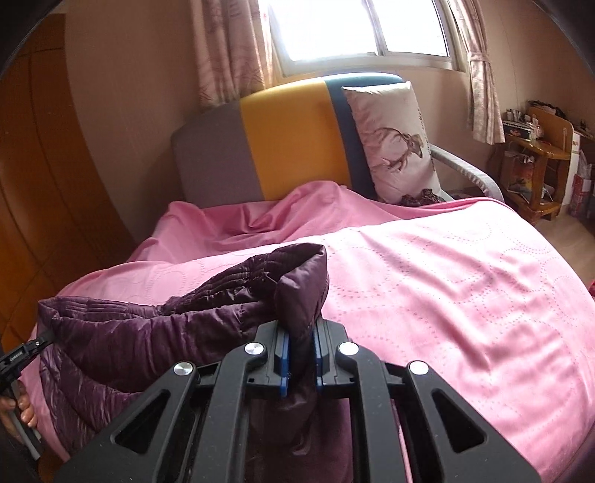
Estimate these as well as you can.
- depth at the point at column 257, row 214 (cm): 92.7
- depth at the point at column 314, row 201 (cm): 84.3
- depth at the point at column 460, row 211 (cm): 40.7
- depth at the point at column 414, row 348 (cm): 23.3
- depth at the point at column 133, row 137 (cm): 100.9
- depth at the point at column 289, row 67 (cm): 93.6
